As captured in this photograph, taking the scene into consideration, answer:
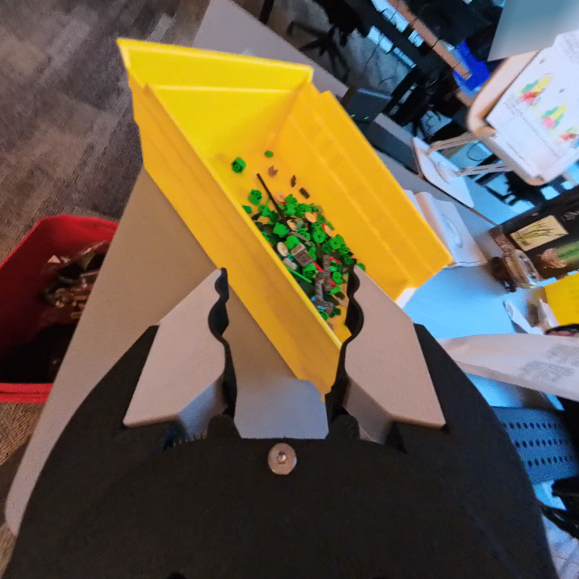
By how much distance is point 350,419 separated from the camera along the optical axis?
61 millimetres

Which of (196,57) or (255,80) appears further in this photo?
(255,80)

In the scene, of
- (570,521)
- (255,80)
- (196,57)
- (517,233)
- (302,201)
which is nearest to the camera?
(196,57)

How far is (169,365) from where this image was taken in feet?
0.246

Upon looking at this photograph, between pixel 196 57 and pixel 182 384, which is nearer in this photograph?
pixel 182 384

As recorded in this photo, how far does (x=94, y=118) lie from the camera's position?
3.280 feet

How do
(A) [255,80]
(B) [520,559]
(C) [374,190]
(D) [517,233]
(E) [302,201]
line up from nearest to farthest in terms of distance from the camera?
(B) [520,559], (A) [255,80], (C) [374,190], (E) [302,201], (D) [517,233]

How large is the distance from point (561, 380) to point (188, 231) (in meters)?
0.364

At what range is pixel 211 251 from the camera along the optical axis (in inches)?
9.03

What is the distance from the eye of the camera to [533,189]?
2591 mm

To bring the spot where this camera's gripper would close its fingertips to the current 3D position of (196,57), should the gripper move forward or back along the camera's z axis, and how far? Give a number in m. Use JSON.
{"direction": "forward", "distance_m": 0.040}

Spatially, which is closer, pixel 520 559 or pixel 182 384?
pixel 520 559

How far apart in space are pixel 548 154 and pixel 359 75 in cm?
294.5

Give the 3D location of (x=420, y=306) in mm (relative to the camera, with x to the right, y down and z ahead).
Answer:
(212, 28, 393)

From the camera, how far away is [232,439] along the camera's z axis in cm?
5.4

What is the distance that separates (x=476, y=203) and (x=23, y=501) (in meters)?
1.006

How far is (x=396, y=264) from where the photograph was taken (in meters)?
0.318

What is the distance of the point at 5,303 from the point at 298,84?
74.5 cm

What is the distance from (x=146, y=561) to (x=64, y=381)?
17.8 centimetres

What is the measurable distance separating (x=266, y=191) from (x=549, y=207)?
728mm

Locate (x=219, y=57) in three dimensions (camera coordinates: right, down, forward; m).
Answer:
(-0.059, -0.195, 0.204)

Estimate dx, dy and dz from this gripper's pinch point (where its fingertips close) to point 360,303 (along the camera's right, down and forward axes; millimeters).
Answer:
(30, 20, -52)

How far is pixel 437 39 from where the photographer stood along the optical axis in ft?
4.106

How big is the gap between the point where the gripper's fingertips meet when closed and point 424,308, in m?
0.334

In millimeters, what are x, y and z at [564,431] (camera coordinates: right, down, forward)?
(487, 251, 430)

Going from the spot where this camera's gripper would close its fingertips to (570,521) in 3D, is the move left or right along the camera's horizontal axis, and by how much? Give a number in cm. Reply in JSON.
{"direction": "right", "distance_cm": 44.3}

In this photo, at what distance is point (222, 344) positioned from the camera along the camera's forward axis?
0.269ft
